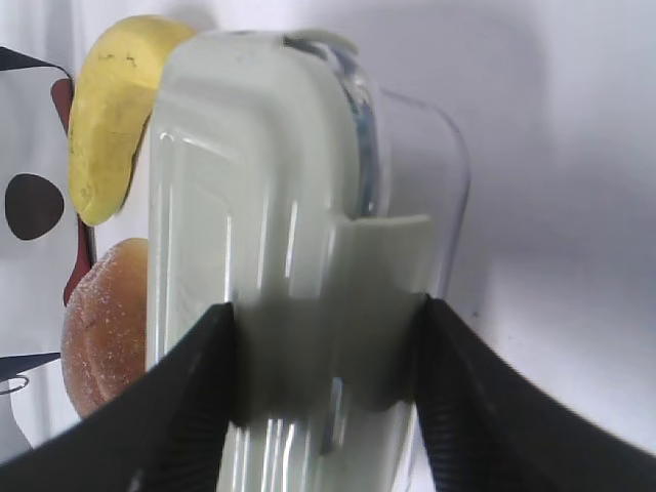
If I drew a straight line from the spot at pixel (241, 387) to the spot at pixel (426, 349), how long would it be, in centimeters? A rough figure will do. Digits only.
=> 4
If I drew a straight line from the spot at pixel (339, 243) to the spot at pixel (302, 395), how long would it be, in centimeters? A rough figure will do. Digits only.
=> 3
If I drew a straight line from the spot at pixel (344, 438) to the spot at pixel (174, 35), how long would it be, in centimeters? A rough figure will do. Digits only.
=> 20
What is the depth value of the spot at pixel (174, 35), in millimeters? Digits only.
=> 238
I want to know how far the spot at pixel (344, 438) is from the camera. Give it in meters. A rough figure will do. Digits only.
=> 0.11
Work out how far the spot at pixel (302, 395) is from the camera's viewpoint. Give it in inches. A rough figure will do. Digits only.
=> 4
